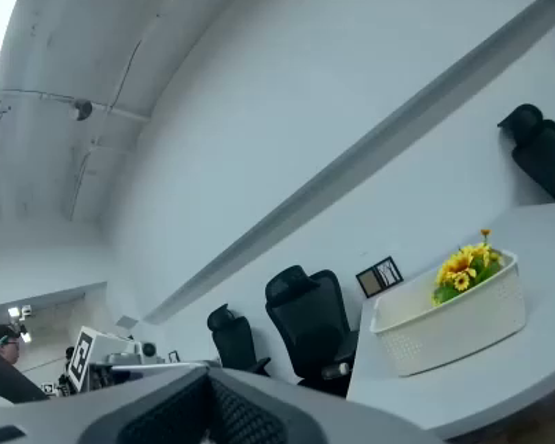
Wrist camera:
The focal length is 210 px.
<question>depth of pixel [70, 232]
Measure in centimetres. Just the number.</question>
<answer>164.7</answer>
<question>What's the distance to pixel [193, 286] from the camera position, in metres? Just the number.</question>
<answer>1.513</answer>
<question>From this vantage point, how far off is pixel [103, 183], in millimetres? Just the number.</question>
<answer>1745</answer>
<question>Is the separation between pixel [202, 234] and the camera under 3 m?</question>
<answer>Yes.</answer>
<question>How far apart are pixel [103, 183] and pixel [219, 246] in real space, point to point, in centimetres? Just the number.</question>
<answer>162.0</answer>
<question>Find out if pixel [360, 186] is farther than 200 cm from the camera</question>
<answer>No.</answer>
